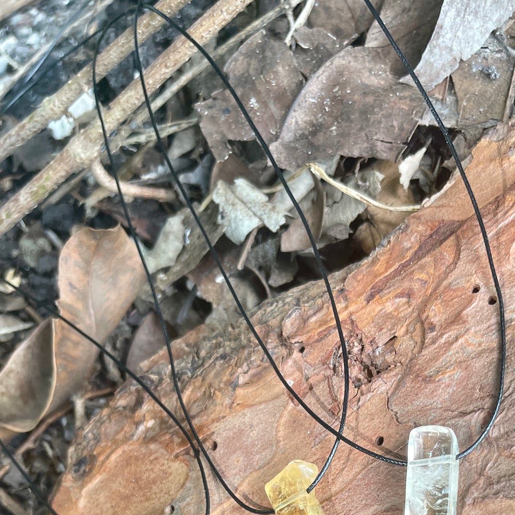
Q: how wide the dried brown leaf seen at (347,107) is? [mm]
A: 28 mm
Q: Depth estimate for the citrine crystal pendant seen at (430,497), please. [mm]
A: 219 mm
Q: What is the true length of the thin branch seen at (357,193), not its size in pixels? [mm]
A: 33 mm
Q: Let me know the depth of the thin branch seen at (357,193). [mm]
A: 251 mm
